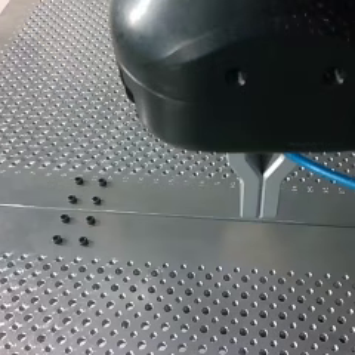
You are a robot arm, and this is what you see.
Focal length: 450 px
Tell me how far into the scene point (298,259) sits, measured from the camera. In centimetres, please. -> Roughly 49.4 centimetres from the viewpoint.
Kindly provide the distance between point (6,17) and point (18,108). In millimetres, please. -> The distance is about 273 millimetres.
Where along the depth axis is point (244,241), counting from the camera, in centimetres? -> Point (244,241) sits about 51.5 centimetres away.
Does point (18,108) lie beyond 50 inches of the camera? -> no
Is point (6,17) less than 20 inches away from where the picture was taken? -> no
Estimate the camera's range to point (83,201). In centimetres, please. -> The depth is 57.0 centimetres.
